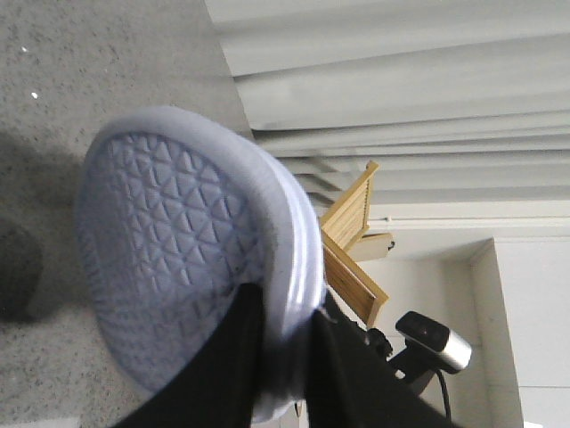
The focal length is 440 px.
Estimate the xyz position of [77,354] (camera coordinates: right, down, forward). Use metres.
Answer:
(-0.150, 0.113, 0.318)

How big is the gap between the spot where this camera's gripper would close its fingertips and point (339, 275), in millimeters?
948

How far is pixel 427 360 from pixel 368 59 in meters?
0.53

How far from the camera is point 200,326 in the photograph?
0.15 m

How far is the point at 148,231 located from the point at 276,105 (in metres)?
0.74

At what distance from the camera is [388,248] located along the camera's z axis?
174.4 cm

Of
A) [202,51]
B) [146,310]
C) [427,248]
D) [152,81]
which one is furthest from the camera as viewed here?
[427,248]

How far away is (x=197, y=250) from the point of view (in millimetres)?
141

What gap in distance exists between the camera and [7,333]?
252mm

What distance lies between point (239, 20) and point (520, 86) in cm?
50.6

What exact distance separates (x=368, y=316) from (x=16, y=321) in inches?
36.28

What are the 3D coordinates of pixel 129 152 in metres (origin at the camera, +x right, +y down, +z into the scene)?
(-0.052, -0.015, 0.148)

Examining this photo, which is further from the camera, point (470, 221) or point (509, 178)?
point (470, 221)

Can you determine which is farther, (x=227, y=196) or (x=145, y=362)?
(x=145, y=362)

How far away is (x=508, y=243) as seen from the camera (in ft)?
5.00

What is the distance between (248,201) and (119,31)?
1.064 ft

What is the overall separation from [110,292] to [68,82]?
198 mm

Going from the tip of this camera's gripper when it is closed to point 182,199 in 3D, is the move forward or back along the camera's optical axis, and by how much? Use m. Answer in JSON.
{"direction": "forward", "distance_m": 0.023}

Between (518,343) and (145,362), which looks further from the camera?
(518,343)

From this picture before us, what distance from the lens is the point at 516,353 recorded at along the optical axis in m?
1.44

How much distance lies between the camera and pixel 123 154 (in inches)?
5.91

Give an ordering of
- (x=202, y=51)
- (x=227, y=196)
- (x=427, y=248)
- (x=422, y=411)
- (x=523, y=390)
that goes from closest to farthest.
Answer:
(x=422, y=411), (x=227, y=196), (x=202, y=51), (x=523, y=390), (x=427, y=248)

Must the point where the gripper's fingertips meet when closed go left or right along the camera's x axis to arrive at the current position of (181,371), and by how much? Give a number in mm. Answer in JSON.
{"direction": "left", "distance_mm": 17}

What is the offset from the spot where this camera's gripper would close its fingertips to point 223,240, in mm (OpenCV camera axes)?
(-19, -20, 18)

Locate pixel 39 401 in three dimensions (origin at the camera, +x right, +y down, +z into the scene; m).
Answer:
(-0.155, 0.129, 0.278)

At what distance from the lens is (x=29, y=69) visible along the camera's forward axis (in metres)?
0.27

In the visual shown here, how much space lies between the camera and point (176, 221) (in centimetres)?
14.3
